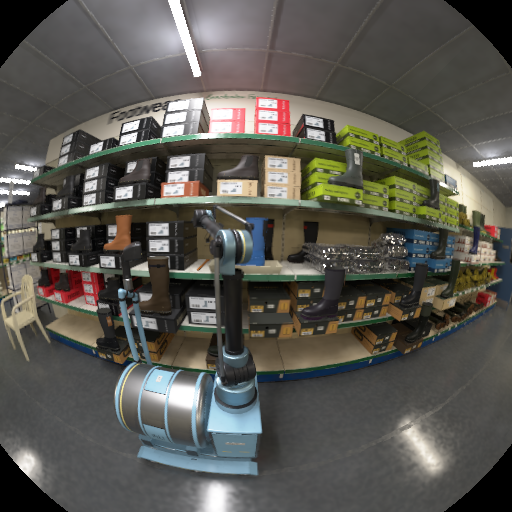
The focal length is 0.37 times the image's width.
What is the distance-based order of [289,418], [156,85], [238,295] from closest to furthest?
1. [238,295]
2. [289,418]
3. [156,85]

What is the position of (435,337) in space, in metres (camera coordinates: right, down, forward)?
(2.476, 1.124, 1.633)

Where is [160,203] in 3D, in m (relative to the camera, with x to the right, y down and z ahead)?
(-0.656, -0.361, 1.170)

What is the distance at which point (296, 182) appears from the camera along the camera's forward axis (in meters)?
1.29

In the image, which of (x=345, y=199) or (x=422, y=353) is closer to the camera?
(x=345, y=199)

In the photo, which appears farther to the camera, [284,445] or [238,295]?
[284,445]

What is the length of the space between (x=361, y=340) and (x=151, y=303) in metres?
2.07

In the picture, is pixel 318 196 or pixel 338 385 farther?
pixel 338 385

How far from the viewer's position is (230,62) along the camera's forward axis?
1.04 metres

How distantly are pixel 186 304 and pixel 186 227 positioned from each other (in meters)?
0.57

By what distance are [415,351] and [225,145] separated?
3.07 m

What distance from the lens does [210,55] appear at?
3.042 ft

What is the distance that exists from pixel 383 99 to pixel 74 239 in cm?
355.6

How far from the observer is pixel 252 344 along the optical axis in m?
1.84

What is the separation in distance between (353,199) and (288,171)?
50.0 centimetres

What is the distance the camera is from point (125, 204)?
115.0 cm

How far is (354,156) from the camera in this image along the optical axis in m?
1.11

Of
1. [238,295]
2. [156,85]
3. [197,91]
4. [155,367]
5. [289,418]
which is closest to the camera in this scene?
[238,295]

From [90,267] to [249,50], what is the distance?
2.24m

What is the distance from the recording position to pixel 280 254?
1801mm

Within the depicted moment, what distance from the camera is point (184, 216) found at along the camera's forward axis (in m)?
1.69

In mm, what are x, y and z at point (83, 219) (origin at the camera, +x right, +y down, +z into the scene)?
(-2056, -435, 1595)

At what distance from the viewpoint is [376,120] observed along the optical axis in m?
1.60
